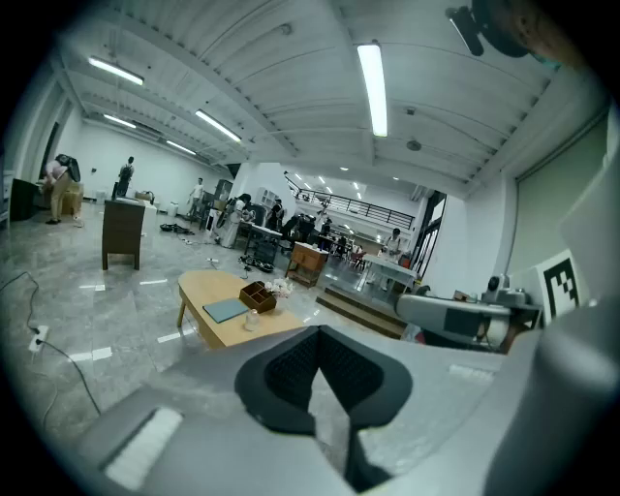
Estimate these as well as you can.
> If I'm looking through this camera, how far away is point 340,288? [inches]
105.8 inches.
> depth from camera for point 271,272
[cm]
277.2 centimetres.
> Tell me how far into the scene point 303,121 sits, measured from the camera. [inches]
80.2 inches.
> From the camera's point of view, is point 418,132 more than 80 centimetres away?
Yes.
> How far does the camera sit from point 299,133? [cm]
241.1 centimetres.
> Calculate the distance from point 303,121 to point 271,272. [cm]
284.2 centimetres.
